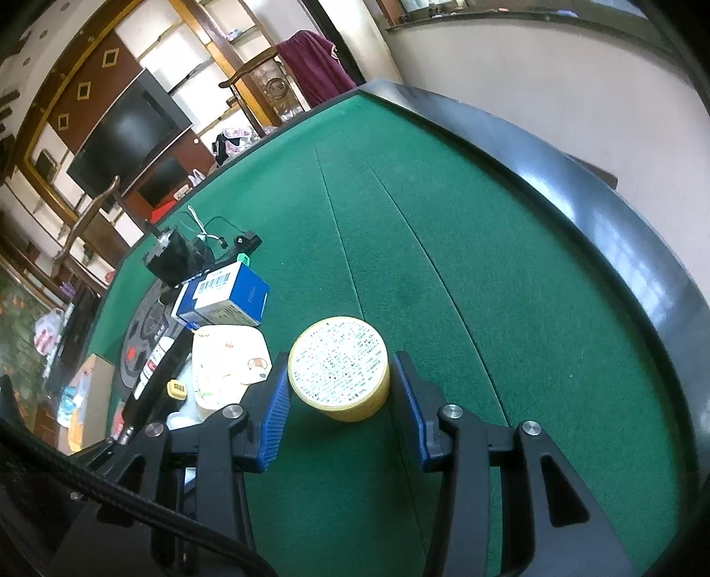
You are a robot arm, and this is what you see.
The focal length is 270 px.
[request] Which lies at the greater depth: the surface at 218,97 or the surface at 313,416?
[reply] The surface at 218,97.
[request] What distance is the surface at 274,96 from the camera at? Report lengths in cm.
[reply] Approx. 87.4 centimetres.
[request] Estimate the real-world distance between the surface at 218,97 and the surface at 337,431. Report lengths in cm.
[reply] Approx. 210.4 centimetres.
[request] What is the depth value of the surface at 450,495? Report lengths in cm.
[reply] Approx. 4.6 centimetres.
